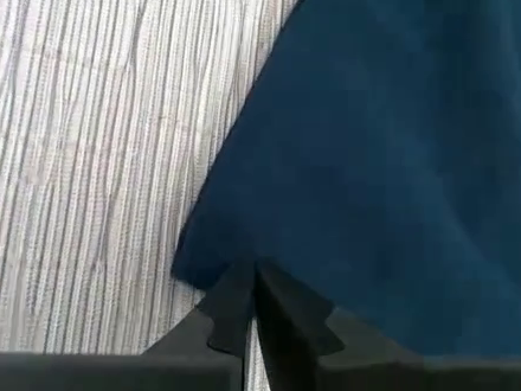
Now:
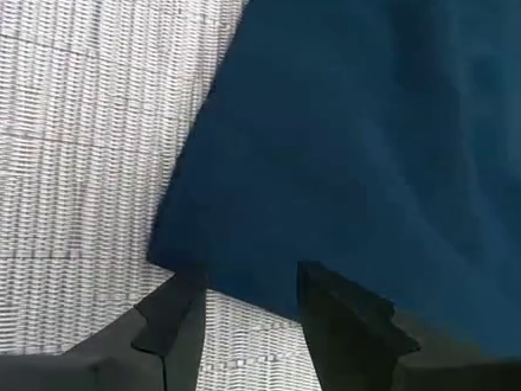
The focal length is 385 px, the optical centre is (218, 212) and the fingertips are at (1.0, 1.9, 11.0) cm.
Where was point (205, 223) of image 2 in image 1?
[234, 239]
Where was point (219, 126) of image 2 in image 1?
[253, 142]
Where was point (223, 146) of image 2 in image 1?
[256, 162]
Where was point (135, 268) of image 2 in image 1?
[159, 284]
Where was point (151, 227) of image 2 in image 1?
[176, 242]
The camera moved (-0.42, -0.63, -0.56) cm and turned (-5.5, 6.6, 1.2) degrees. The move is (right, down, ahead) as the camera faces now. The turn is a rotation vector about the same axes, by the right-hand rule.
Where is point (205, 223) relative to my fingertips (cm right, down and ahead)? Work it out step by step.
In image 1: (234, 239)
Lens distortion: small
Corrected for the turn = (234, 239) rotated by (5.5, -6.6, -1.2) degrees = (190, 202)
Disparity in y = 202 − 223 = -21 px
Pixels from centre = 202 − 212 = -10 px
Depth = (focal length × move down − pixels from centre × move ahead) / disparity = (385 × (-0.63) − (-10) × (-0.56)) / (-21) = (-242.55 − 5.6) / (-21) = -248.15 / (-21) = 11.8 cm
Right of the camera = (x − centre x) × depth / focal length = (205 − 218) × 11.8 / 385 = -0.4 cm
Down from the camera = (y − centre y) × depth / focal length = (223 − 212) × 11.8 / 385 = 0.3 cm
Offset = (right, down, depth) − fingertips = (-0.4, 0.3, 11.8) − (1.0, 1.9, 11.0) = (-1.4, -1.6, 0.8) cm
Is that point where the fingertips would close? maybe
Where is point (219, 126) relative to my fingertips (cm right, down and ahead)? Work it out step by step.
In image 1: (253, 142)
Lens distortion: small
Corrected for the turn = (253, 142) rotated by (5.5, -6.6, -1.2) degrees = (207, 103)
Disparity in y = 103 − 126 = -23 px
Pixels from centre = 103 − 212 = -109 px
Depth = (focal length × move down − pixels from centre × move ahead) / disparity = (385 × (-0.63) − (-109) × (-0.56)) / (-23) = (-242.55 − 61.04) / (-23) = -303.59 / (-23) = 13.2 cm
Right of the camera = (x − centre x) × depth / focal length = (219 − 218) × 13.2 / 385 = 0.0 cm
Down from the camera = (y − centre y) × depth / focal length = (126 − 212) × 13.2 / 385 = -2.9 cm
Offset = (right, down, depth) − fingertips = (0.0, -2.9, 13.2) − (1.0, 1.9, 11.0) = (-1.0, -4.8, 2.2) cm
Is that point where the fingertips would close? no
